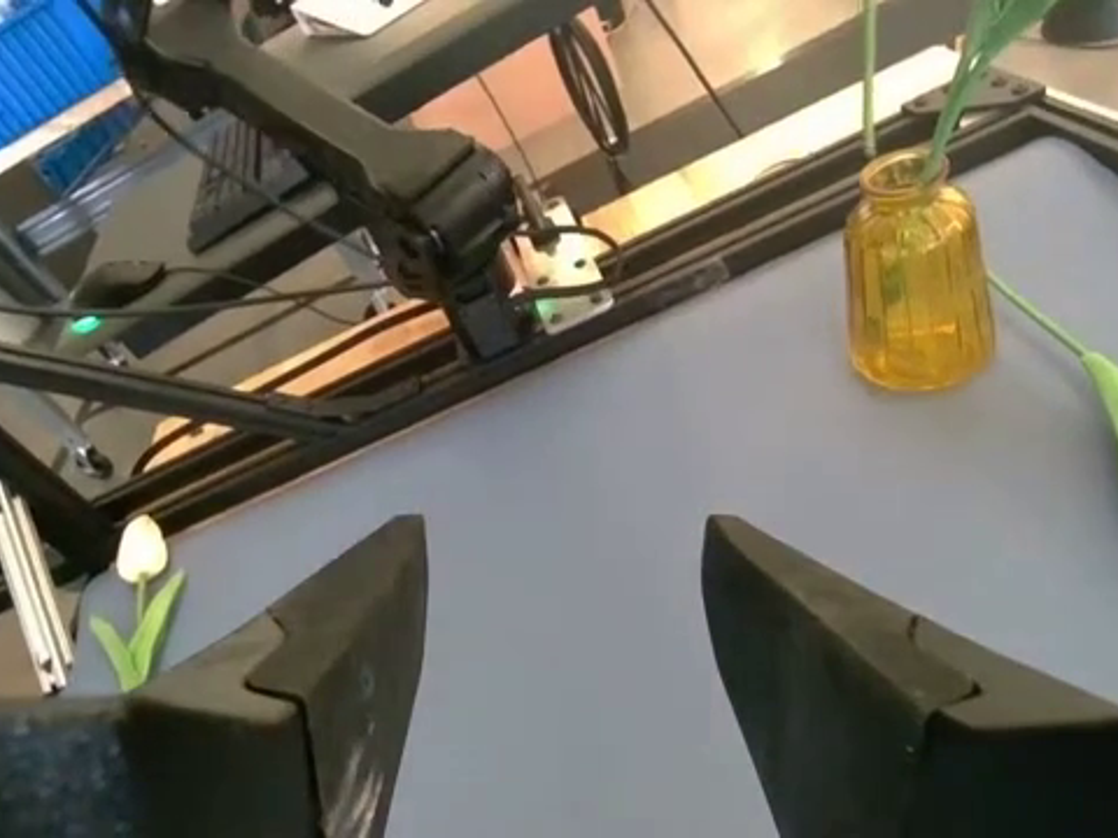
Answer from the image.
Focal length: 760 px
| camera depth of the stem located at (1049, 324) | 35.7 centimetres |
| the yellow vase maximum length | 11.5 centimetres |
